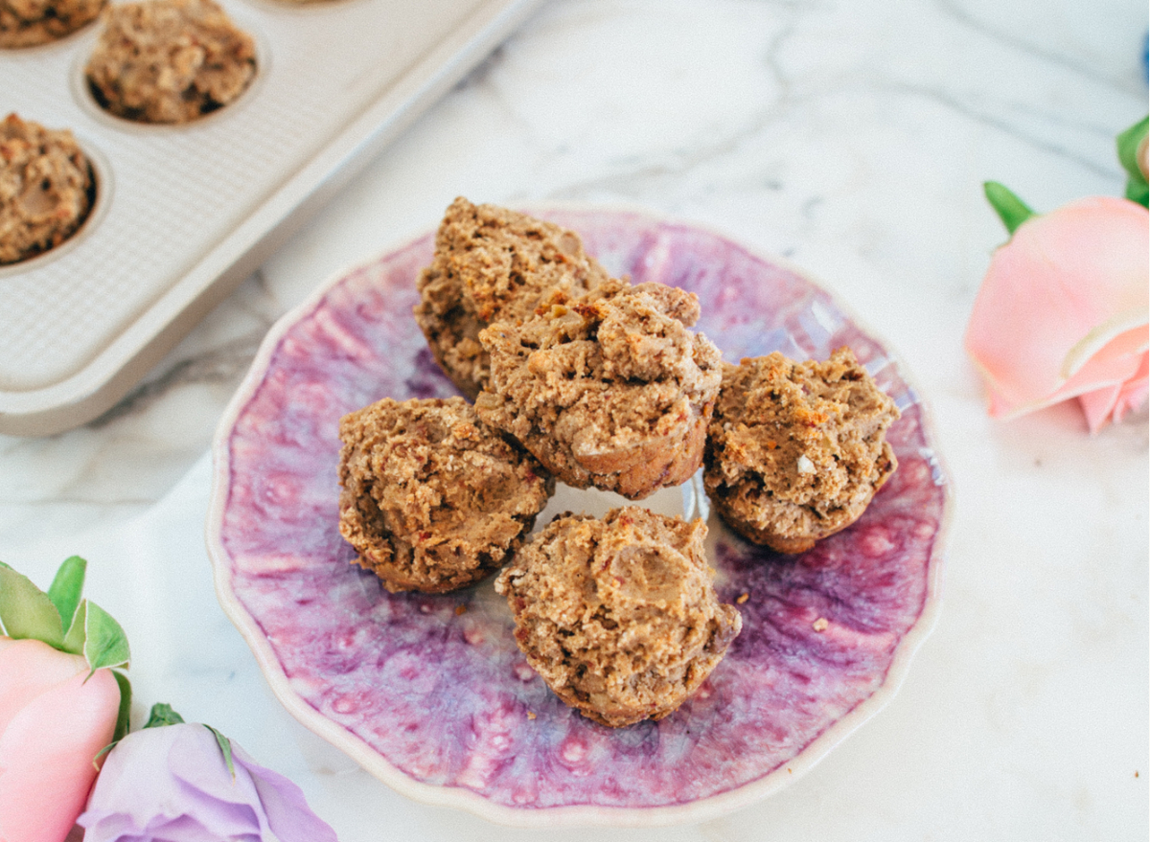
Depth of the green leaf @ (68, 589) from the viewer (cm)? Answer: ~33.1cm
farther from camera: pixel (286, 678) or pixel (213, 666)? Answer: Pixel (213, 666)
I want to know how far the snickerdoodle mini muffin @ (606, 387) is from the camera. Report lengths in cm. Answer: ~30.9cm
